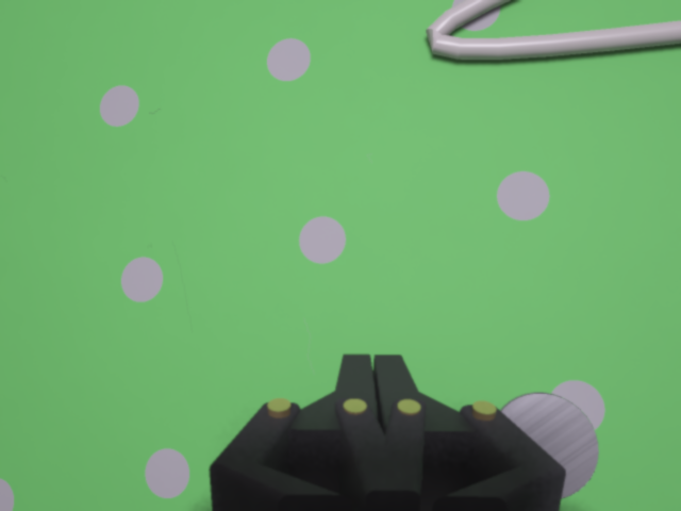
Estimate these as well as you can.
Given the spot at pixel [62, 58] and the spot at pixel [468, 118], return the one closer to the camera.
the spot at pixel [468, 118]
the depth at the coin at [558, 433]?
approx. 12.8 centimeters
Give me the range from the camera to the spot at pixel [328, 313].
approx. 14.4 centimeters
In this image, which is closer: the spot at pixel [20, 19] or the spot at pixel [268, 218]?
the spot at pixel [268, 218]
